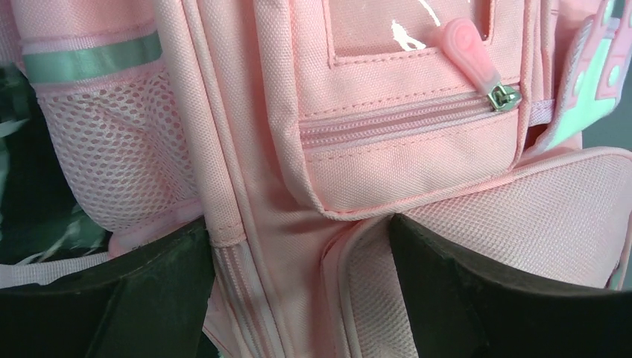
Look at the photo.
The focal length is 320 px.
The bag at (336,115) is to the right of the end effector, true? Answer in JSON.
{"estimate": true}
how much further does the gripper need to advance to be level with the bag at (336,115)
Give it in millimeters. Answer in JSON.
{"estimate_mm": 14}
